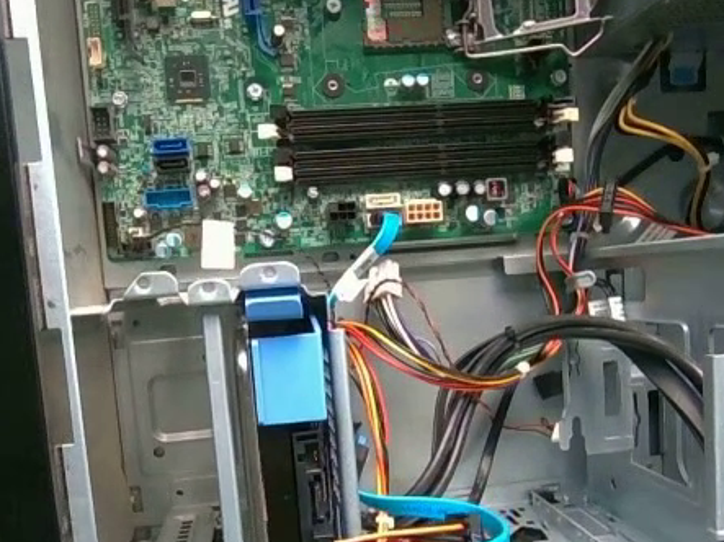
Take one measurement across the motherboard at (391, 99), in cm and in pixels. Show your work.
Actual span ≈ 24.1 cm
Endpoints: (89, 99), (564, 99)
Span in pixels = 564 - 89 = 475 px
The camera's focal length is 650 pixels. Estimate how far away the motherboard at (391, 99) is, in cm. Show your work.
Depth = focal length * actual span / span in pixels = 650 * 24.1 / 475 = 33.0 cm
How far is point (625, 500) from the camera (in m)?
0.326
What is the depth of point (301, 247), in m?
0.332
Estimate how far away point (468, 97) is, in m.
0.336
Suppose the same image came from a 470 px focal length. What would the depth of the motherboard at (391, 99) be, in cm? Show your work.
Depth = focal length * actual span / span in pixels = 470 * 24.1 / 475 = 23.8 cm
